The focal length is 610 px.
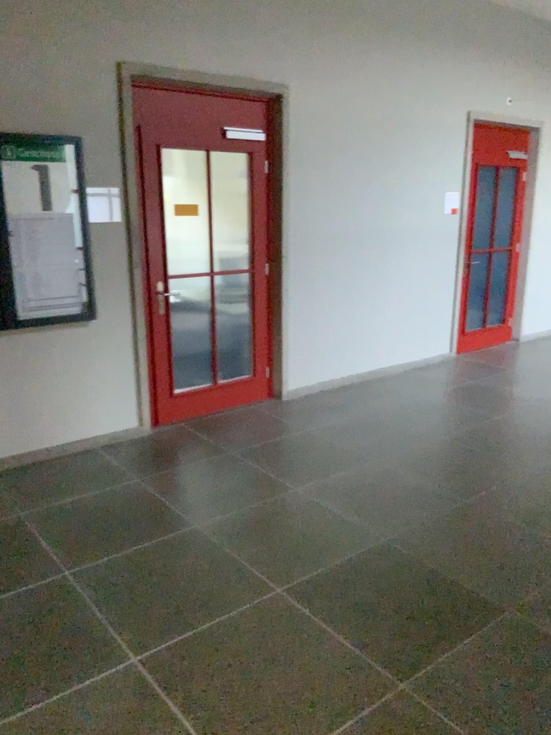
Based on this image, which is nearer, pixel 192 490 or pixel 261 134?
pixel 192 490

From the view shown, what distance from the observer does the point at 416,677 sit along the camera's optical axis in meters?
2.16

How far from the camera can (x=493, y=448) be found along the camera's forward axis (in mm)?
4172

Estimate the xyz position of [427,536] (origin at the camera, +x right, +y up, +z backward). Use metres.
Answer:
(0.77, -0.89, -3.08)

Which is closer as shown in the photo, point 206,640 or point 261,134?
point 206,640

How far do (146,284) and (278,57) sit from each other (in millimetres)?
1951

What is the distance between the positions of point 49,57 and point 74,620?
307cm

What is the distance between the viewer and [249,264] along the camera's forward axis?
4.85 metres

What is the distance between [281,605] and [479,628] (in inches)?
31.1

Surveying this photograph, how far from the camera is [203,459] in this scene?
4023mm

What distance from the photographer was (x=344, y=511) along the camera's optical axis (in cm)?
334

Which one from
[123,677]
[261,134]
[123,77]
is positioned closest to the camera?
[123,677]

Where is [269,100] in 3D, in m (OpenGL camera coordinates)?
(-0.03, 1.93, -4.58)

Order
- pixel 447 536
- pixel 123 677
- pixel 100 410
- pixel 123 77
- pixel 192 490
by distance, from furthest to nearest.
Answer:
pixel 100 410 → pixel 123 77 → pixel 192 490 → pixel 447 536 → pixel 123 677

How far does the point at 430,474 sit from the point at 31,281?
2.71 metres

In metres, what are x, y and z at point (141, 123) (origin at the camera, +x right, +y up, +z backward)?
(-0.88, 1.56, -4.06)

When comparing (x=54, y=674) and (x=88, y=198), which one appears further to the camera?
(x=88, y=198)

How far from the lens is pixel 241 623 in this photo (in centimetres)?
244

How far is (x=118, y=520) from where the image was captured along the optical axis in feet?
10.6

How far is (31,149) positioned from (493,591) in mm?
3384

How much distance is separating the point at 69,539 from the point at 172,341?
1.95m

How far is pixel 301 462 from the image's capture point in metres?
3.98

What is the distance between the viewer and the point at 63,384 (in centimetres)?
404
